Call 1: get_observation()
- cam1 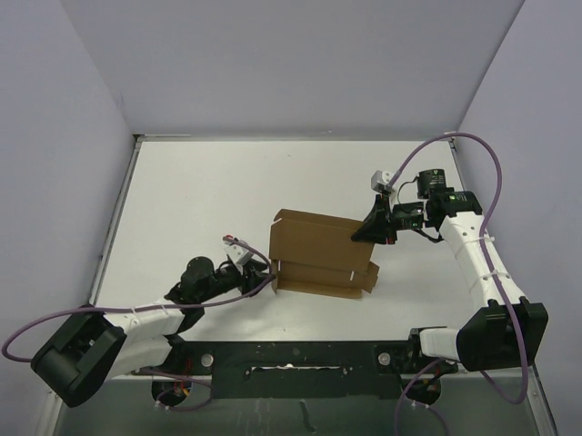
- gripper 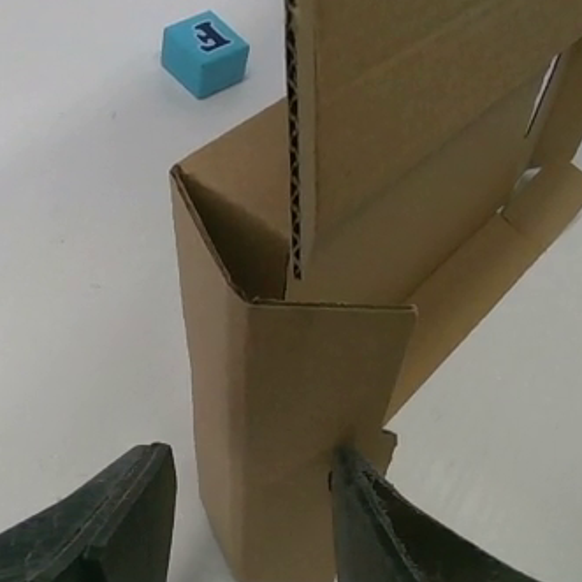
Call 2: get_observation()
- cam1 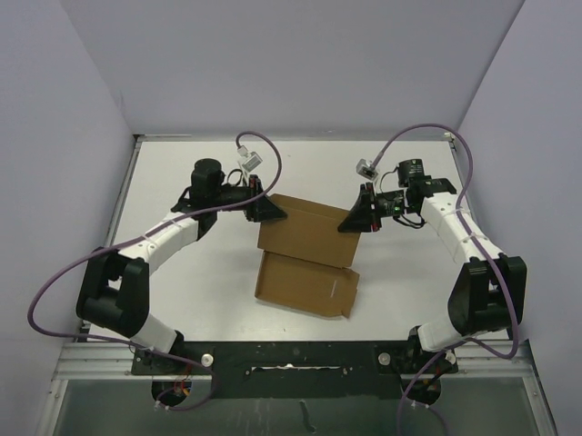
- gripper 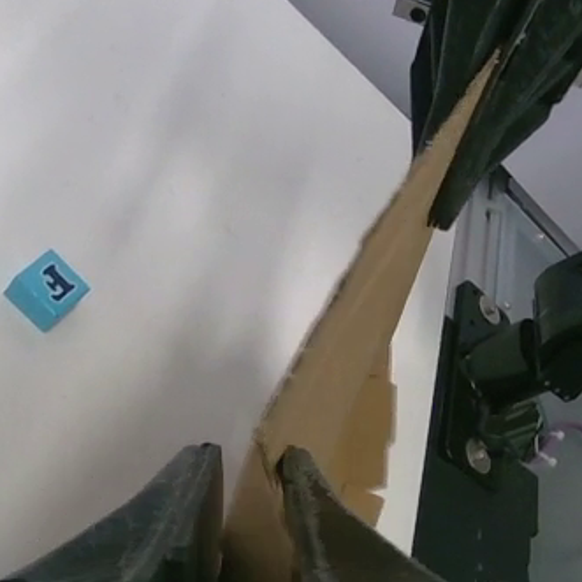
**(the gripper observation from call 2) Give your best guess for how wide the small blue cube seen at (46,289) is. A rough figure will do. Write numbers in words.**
Three centimetres.

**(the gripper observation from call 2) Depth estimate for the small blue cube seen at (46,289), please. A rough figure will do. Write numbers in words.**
Thirty-five centimetres.

